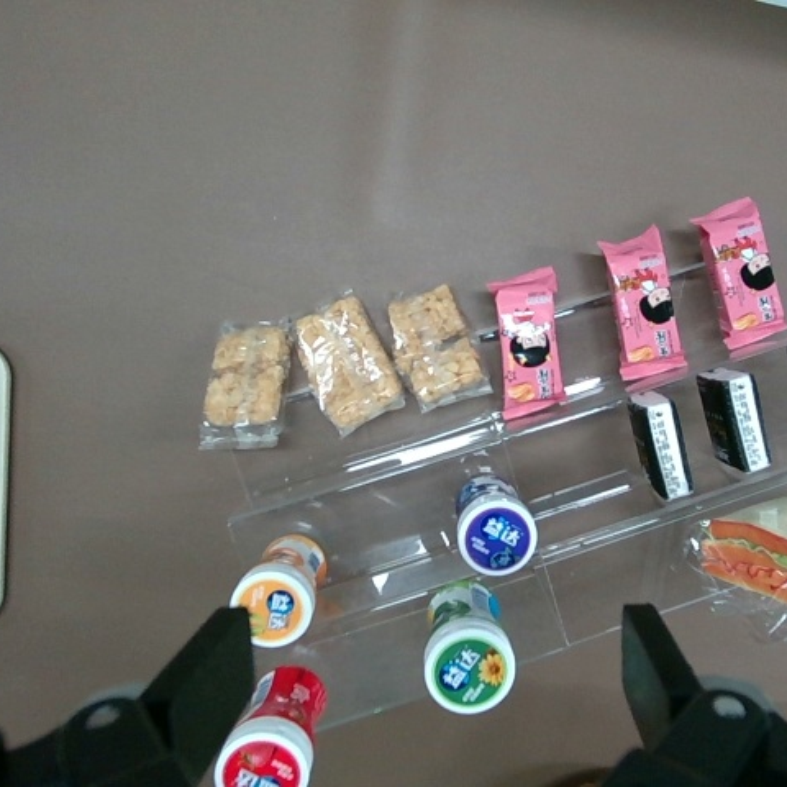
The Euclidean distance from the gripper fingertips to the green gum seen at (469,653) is 244 millimeters.
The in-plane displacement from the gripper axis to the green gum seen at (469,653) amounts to 1 millimeter right and 129 millimeters down.
